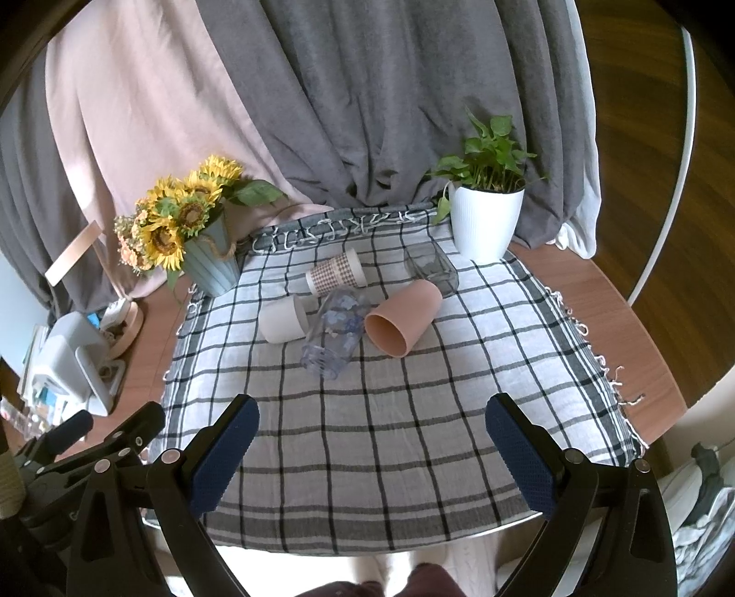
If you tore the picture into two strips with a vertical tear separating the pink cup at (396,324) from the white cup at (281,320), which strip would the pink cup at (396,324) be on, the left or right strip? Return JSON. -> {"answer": "right"}
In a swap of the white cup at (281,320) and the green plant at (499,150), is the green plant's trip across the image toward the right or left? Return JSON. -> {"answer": "left"}
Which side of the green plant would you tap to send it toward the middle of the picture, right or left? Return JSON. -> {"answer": "right"}
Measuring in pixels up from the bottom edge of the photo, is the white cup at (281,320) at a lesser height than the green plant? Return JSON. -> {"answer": "yes"}
